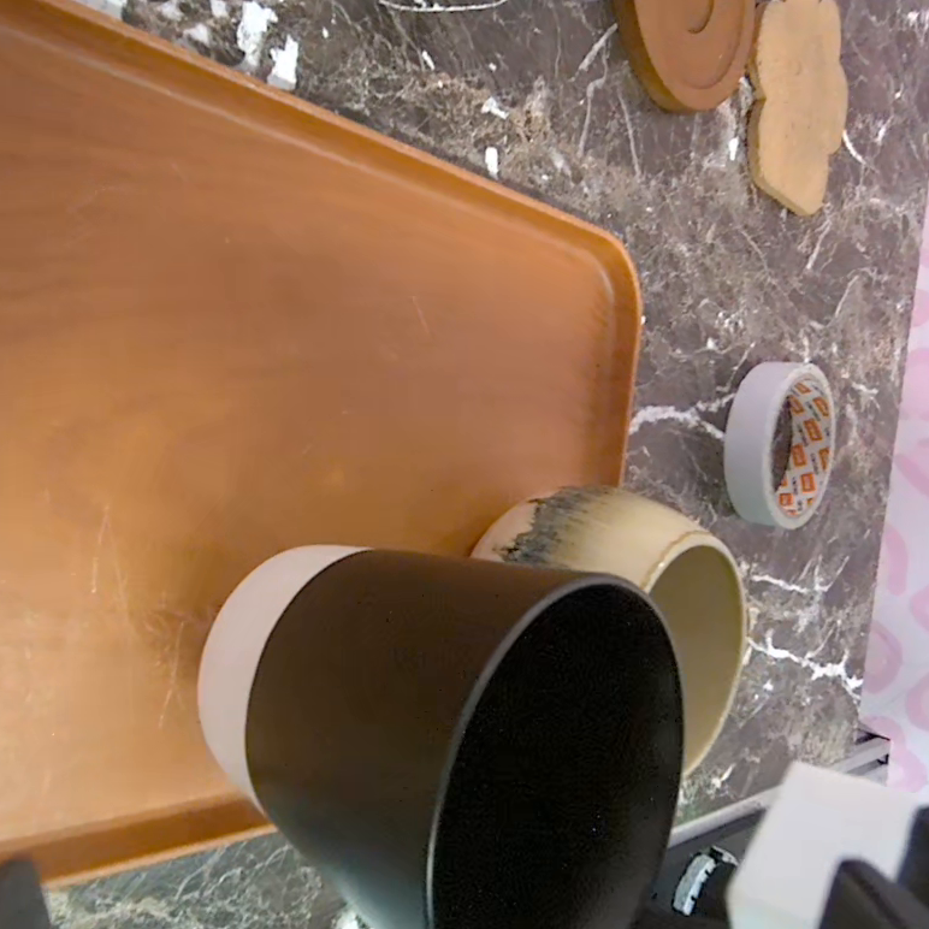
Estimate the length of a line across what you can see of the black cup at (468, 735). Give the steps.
Physical size ≈ 9.0 cm
Opposite edges: (324, 873), (628, 584)
Size in pixels = sqrt((628 - 324)^2 + (873 - 584)^2) = 419 px
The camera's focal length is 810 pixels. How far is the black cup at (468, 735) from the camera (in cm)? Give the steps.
Depth = focal length * physical size / size in pixels = 810 * 9.0 / 419 = 17.4 cm
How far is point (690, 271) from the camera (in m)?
0.43
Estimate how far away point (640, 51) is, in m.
0.37
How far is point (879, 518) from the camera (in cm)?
63.1
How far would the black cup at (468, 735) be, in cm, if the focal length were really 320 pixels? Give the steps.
Depth = focal length * physical size / size in pixels = 320 * 9.0 / 419 = 6.9 cm
